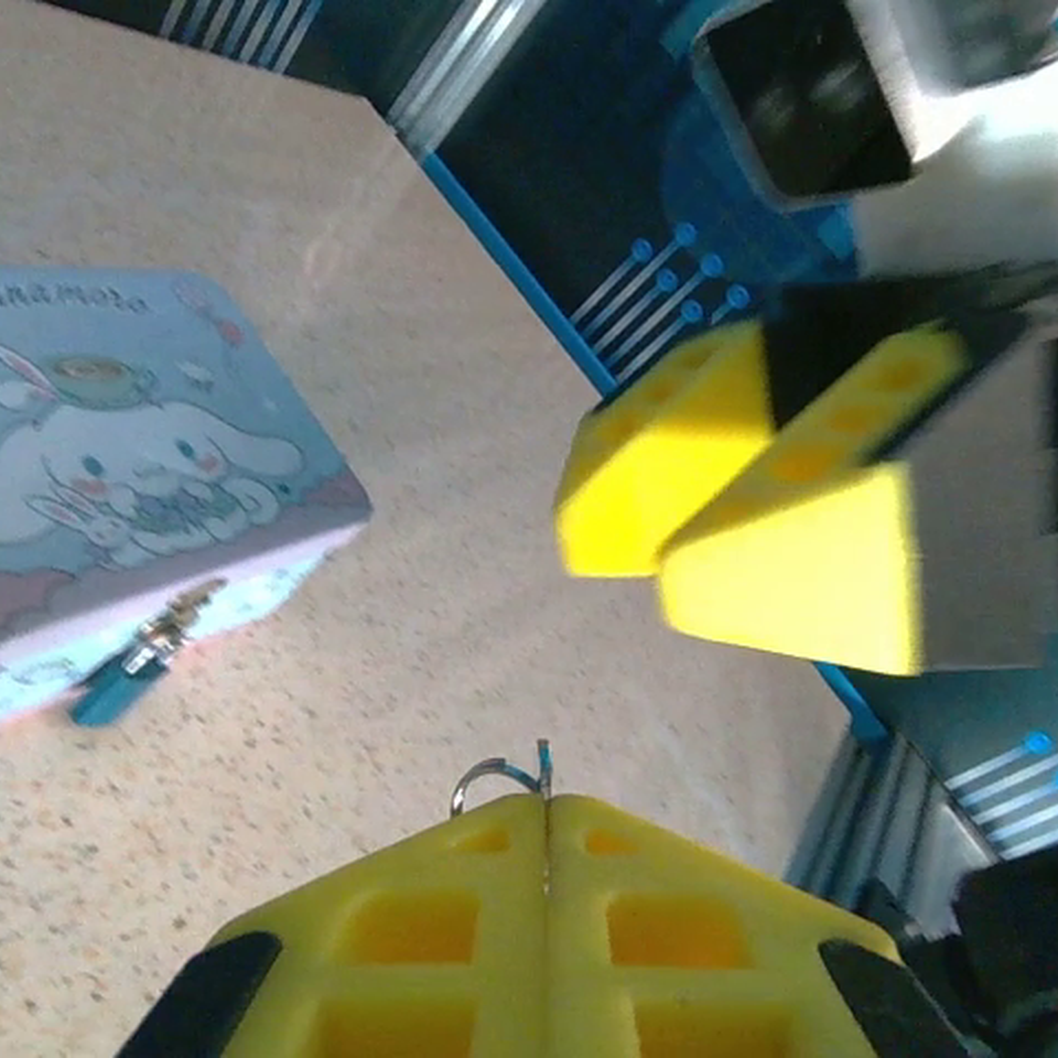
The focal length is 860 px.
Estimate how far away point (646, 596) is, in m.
0.597
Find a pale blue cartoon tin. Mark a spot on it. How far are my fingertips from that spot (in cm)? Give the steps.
Where the fingertips would meet: at (547, 843), depth ≈ 9.3 cm
Pale blue cartoon tin: at (73, 452), depth ≈ 26.0 cm
Forward = object depth - fingertip depth = 26.0 - 9.3 = 16.7 cm
Right of the fingertips ≈ -14.2 cm
Down from the fingertips ≈ -5.7 cm
Distance = sqrt(forward^2 + right^2 + down^2) = sqrt(16.7^2 + (-14.2)^2 + (-5.7)^2) = 22.6 cm
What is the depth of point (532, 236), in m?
0.830
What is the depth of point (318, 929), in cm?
6.5
